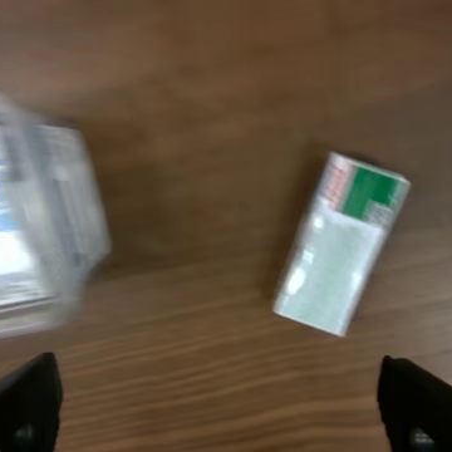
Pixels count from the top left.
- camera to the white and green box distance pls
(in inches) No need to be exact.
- 11 inches
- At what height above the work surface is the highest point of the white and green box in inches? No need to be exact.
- 1 inch
